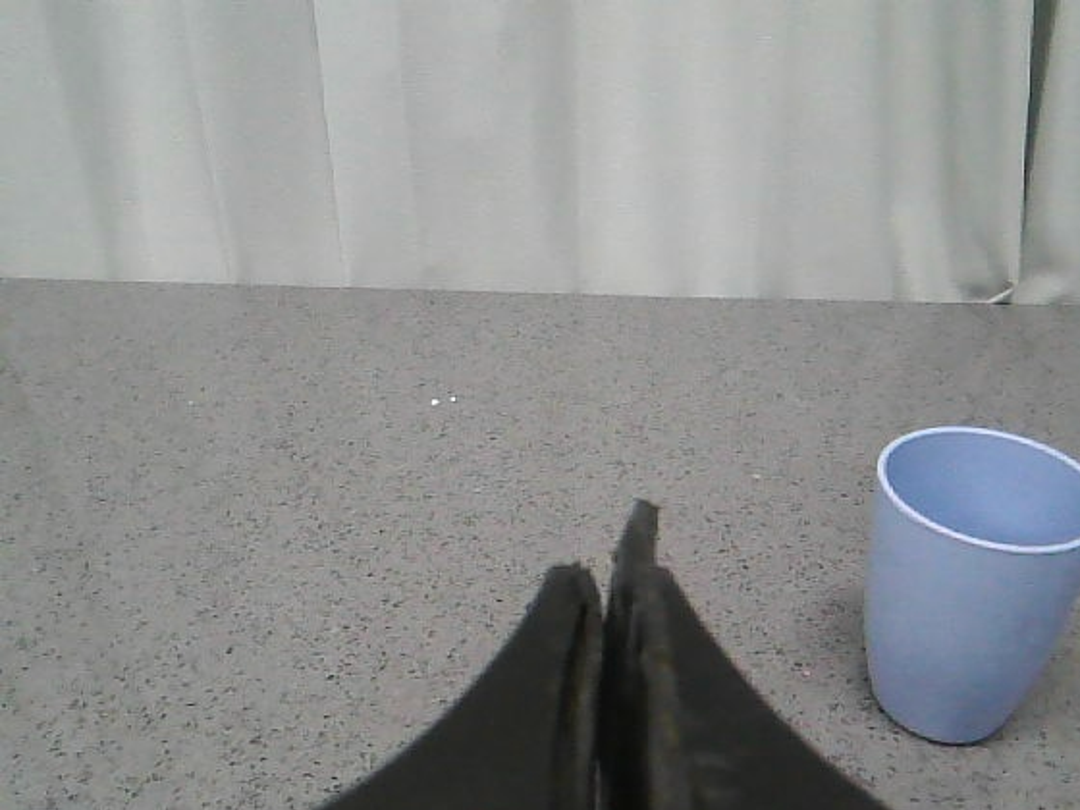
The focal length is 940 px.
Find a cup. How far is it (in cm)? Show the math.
Pixel: (992, 521)
Edges: (893, 716), (1019, 437)
Span in the image = √((1019 − 893)² + (716 − 437)²) = 306 px
Actual span ≈ 12.0 cm
Depth = focal length × actual span ÷ span in the image = 940 × 12.0 ÷ 306 = 36.9 cm
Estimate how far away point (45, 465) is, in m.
0.530
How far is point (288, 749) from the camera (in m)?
0.363
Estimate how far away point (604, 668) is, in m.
0.113
